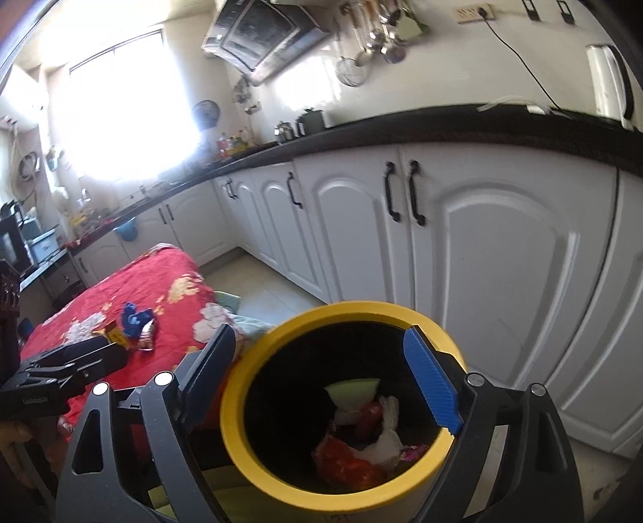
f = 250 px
Between the spot at pixel <494, 152> and the spot at pixel <224, 228>, the one closer to the camera is the spot at pixel <494, 152>.
Between the spot at pixel <219, 268> and the spot at pixel <377, 63>, the one closer to the camera is the spot at pixel <377, 63>.
Between the spot at pixel <285, 316> and the spot at pixel <418, 78>, the one closer to the camera is the spot at pixel <418, 78>.
The spot at pixel <474, 303> is at a depth of 422mm.
